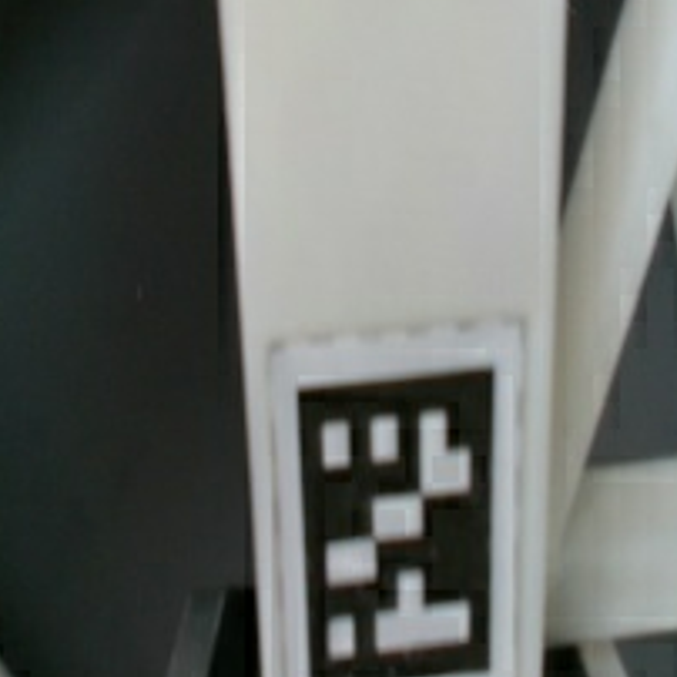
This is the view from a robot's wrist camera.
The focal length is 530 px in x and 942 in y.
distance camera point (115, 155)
The depth is 17.5 centimetres.
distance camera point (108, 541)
The depth is 19.7 centimetres.
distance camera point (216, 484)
The depth is 19.5 centimetres.
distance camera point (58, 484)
The depth is 19.2 centimetres.
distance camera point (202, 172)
The depth is 17.6 centimetres.
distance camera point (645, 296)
The depth is 19.0 centimetres.
